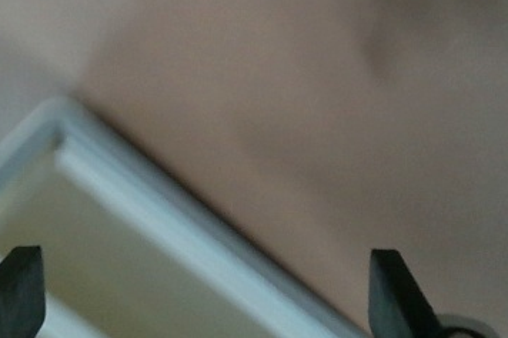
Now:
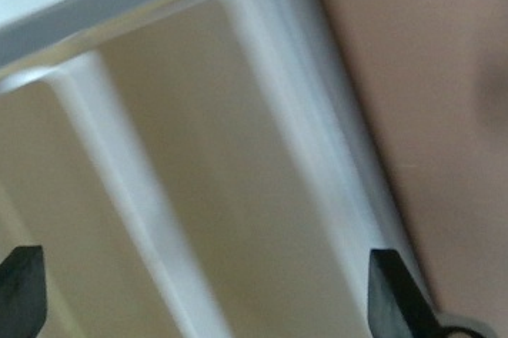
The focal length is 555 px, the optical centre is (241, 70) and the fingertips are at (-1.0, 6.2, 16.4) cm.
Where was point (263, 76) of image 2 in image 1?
[109, 203]
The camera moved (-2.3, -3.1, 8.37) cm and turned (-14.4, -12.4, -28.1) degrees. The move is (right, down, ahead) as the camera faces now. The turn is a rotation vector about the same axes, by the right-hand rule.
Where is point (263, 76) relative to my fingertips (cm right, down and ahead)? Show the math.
Match in image 1: (109, 203)
Lens distortion: small
Without the rotation = (109, 203) rotated by (14.4, 12.4, 28.1) degrees = (217, 19)
Shift in y = 19 - 76 = -57 px
Pixels from centre = 19 - 70 = -51 px
Depth = (focal length * move down - pixels from centre * move ahead) / shift = (555 * (-3.1) - (-51) * 8.37) / (-57) = (-1720.5 - (-426.87)) / (-57) = -1293.63 / (-57) = 22.7 cm
Right of the camera = (x - centre x) * depth / focal length = (263 - 241) * 22.7 / 555 = 0.9 cm
Down from the camera = (y - centre y) * depth / focal length = (76 - 70) * 22.7 / 555 = 0.2 cm
Offset = (right, down, depth) - fingertips = (0.9, 0.2, 22.7) - (-1.0, 6.2, 16.4) = (1.9, -6.0, 6.3) cm
Would closing now pinch that exact spot? no
